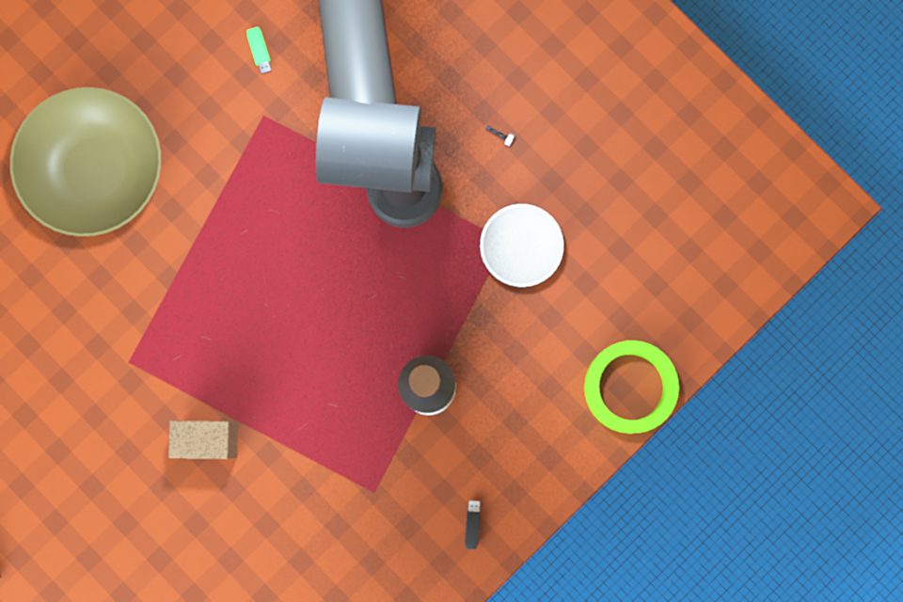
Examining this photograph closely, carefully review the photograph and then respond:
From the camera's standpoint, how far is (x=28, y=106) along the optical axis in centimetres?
158.0

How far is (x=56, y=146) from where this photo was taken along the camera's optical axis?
1.57 meters

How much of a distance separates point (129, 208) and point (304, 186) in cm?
20.1

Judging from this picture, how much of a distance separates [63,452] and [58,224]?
26.0cm

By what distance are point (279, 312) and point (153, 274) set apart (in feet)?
0.50

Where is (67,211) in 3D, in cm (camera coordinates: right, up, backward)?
(-44.2, 10.3, -155.4)

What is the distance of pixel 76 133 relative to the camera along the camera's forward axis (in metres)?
1.57

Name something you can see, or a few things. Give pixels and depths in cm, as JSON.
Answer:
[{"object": "bowl", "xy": [85, 161], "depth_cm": 156.9}, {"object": "USB stick", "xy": [259, 50], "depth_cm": 157.6}]

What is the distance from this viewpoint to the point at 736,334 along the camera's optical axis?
5.081 feet

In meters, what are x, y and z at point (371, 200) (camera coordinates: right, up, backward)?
(-0.091, 0.114, -1.532)

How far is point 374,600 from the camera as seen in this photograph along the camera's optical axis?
1.52 meters

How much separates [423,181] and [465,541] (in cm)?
42.7

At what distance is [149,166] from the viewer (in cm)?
155.2

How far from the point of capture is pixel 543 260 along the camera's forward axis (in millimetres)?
1552

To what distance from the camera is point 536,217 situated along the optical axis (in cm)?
155.0
